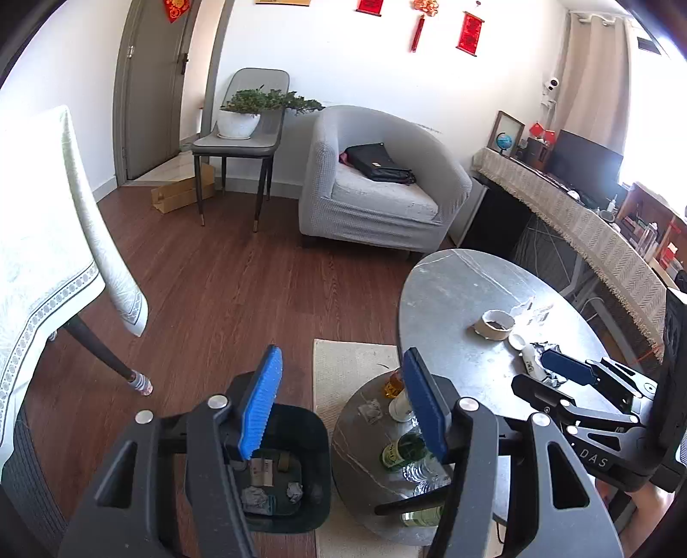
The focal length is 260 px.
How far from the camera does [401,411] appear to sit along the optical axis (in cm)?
53.1

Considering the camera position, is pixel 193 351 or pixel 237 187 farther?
pixel 237 187

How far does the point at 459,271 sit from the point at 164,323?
2.868 feet

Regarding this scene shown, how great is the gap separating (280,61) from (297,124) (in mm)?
424

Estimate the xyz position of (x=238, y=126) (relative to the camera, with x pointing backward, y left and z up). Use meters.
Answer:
(-1.012, 0.481, 0.744)

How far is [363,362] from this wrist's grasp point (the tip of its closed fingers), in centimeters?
73.5

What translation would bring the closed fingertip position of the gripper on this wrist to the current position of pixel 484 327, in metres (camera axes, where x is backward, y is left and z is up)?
(-0.139, -0.165, -0.015)

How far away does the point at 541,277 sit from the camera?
1352 millimetres

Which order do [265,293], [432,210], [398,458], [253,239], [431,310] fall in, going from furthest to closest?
[253,239] → [432,210] → [265,293] → [398,458] → [431,310]

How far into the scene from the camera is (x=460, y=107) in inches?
49.04

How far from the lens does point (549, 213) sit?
0.918 m

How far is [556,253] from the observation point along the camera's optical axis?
4.061 ft

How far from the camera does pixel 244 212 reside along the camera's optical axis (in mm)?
1385

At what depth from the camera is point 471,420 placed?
0.237ft

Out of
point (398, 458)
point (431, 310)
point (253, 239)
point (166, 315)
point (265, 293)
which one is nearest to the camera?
point (431, 310)

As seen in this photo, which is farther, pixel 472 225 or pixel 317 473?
pixel 472 225

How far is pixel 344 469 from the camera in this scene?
45.2 cm

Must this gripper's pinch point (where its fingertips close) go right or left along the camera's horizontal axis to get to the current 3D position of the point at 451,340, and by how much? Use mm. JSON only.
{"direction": "right", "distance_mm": 118}

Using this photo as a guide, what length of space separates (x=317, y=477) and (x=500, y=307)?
0.450 m

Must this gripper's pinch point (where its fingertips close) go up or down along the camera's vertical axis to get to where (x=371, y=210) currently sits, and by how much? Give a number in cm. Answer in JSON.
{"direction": "up", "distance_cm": 33.6}

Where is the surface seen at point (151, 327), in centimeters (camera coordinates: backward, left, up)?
(-71.7, 64.1, -14.6)

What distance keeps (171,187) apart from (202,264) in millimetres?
746

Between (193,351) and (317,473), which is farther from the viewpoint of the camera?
(193,351)

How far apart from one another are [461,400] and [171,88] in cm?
275.2

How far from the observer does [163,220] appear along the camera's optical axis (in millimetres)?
1178

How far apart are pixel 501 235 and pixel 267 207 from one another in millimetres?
1530

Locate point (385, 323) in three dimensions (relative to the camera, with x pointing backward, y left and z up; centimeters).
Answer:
(-98.6, -16.7, -14.9)
